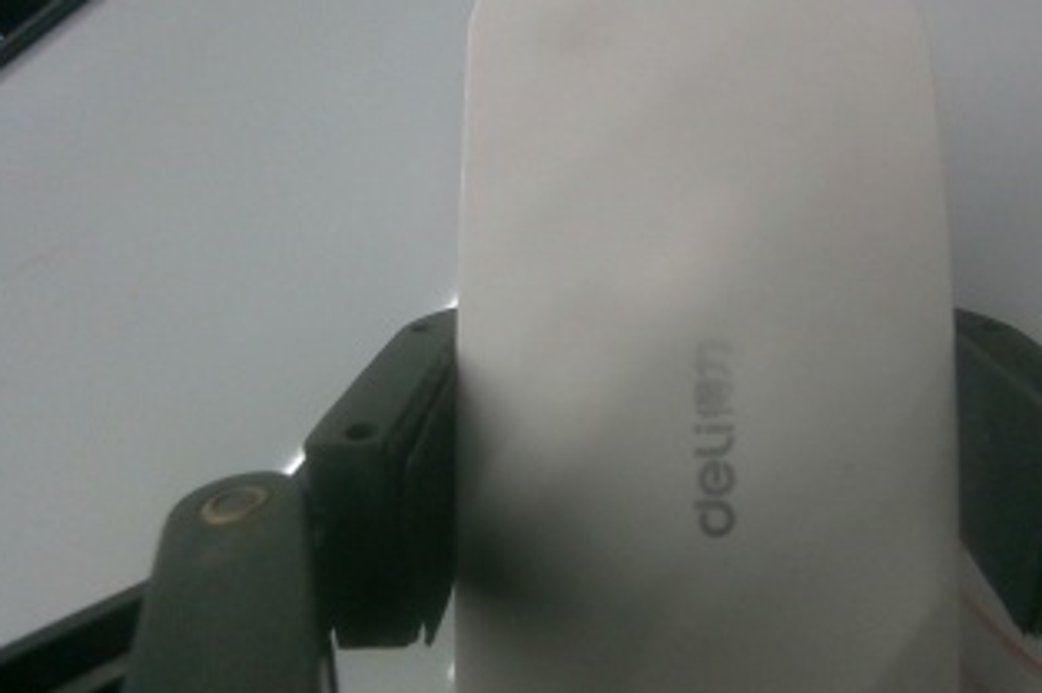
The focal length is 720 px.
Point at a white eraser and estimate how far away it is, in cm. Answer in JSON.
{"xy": [711, 485], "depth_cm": 8.6}
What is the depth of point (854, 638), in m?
0.09
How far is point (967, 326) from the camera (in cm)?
9.4
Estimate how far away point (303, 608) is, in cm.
5.5
